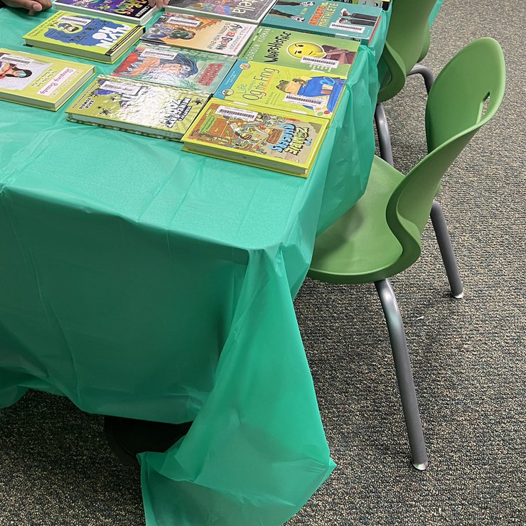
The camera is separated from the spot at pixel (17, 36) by 1.48 metres.
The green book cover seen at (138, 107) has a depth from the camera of 1.26 metres.
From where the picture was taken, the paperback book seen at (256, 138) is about 1.19 metres away.
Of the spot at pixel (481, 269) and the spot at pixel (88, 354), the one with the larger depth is the spot at pixel (481, 269).
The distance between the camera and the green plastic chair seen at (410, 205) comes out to 1.29 metres.
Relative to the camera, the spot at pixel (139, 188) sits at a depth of 1.13 metres.
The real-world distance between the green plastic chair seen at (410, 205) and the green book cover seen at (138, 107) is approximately 0.47 metres.
